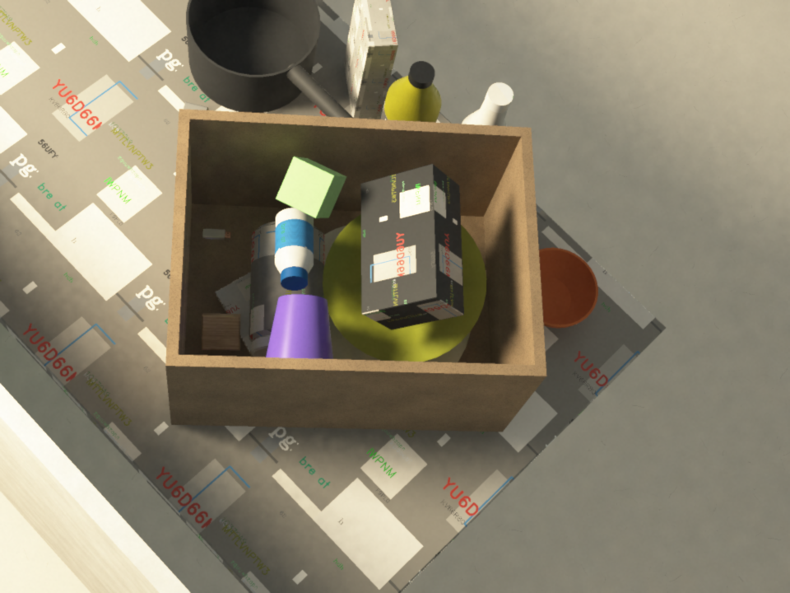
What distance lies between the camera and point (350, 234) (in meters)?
1.505

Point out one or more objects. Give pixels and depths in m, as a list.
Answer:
- plug (216, 234): 1.597 m
- box (369, 57): 1.552 m

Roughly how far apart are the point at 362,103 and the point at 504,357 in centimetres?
39.0

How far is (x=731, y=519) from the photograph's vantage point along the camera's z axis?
8.104ft

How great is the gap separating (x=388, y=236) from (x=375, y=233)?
0.019 meters

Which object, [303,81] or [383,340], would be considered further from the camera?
[303,81]

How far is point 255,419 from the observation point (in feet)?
4.912

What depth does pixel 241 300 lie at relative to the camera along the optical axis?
153.7cm

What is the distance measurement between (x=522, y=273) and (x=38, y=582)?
4.079ft

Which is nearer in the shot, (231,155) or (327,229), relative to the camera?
(231,155)

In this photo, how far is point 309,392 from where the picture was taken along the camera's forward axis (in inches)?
55.20

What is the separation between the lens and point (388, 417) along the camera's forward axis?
1.500m

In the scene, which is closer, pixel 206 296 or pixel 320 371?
pixel 320 371

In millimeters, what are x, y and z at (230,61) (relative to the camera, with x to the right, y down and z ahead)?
(-219, -312, 1699)

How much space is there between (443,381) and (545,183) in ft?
4.524

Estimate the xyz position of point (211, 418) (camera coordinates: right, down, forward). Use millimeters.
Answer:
(-213, 142, 1491)

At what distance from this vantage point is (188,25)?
1.605m

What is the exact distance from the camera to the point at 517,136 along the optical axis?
4.809 ft
